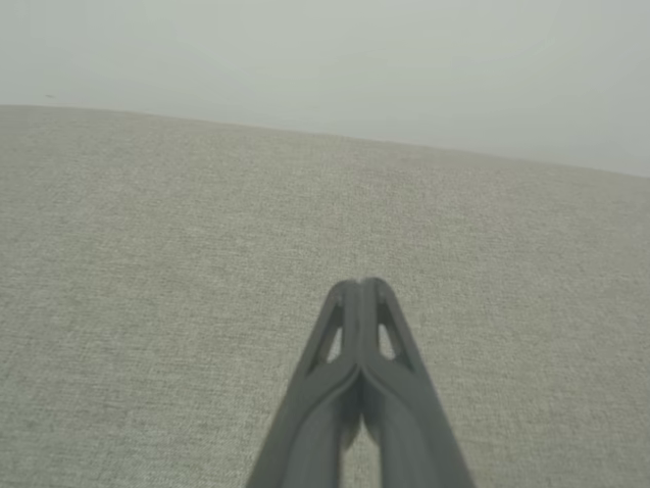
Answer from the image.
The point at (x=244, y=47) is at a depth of 60.7 cm.
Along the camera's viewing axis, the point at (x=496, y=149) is 64.3 cm out.
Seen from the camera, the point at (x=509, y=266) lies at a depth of 29.8 cm.
